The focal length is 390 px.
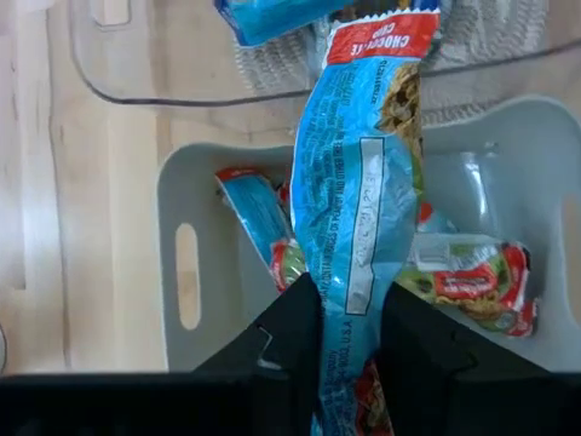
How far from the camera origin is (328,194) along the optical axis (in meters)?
0.091

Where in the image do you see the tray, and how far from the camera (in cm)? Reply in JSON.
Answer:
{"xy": [547, 158], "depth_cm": 17.3}

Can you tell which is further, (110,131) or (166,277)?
(110,131)

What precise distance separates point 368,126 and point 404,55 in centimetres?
1.9

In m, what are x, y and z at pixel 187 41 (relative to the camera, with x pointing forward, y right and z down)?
(0.290, -0.075, -0.129)

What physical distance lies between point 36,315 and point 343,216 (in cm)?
33.6

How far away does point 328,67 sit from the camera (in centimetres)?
10.2

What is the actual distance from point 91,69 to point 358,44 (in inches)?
11.35

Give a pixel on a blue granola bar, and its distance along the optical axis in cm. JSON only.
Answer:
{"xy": [356, 193], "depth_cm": 8.7}

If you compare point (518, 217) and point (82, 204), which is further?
point (82, 204)

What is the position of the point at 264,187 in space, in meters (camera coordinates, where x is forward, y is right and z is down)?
(0.233, -0.015, -0.018)

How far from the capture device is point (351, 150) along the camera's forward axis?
90 mm

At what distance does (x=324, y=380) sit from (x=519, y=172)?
0.608 feet

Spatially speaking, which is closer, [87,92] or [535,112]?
[535,112]

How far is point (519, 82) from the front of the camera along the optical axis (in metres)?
0.219

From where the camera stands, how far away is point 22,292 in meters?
0.333

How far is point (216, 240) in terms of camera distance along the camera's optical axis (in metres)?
0.240

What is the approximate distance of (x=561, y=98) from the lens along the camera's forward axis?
21.5cm

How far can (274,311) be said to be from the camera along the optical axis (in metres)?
0.080
